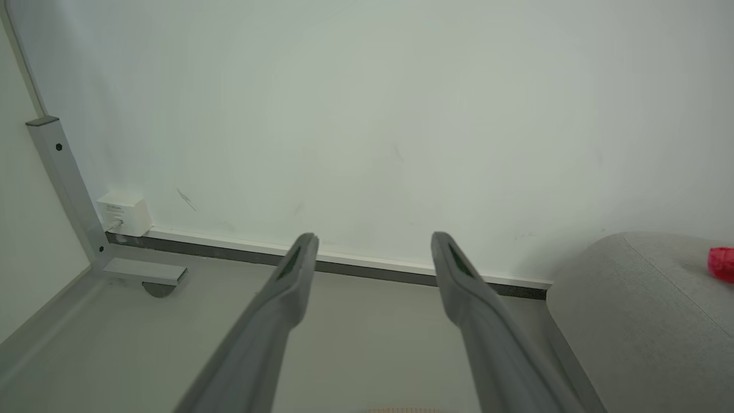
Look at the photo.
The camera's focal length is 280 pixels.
**Question:** How far does the camera sit from the point at (330, 76)? No need to be exact.
**Answer:** The point at (330, 76) has a depth from the camera of 20 inches.

**Question:** what is distance of the point at (576, 19) to the camera
No need to be exact.
**Answer:** Along the camera's viewing axis, the point at (576, 19) is 18 inches out.

**Question:** Quick one: depth of the point at (406, 167)? No need to be exact.
**Answer:** The estimated depth of the point at (406, 167) from the camera is 24 inches.

**Question:** Range to the point at (192, 307)? No need to be exact.
**Answer:** The camera's distance to the point at (192, 307) comes out to 24 inches.

**Question:** Looking at this photo, is the point at (509, 354) farther from the camera than the point at (537, 312)? Yes or no?
**Answer:** No

**Question:** Tell me the distance from the viewpoint to the point at (562, 85). No need to be exact.
**Answer:** Looking through the camera, the point at (562, 85) is about 20 inches away.

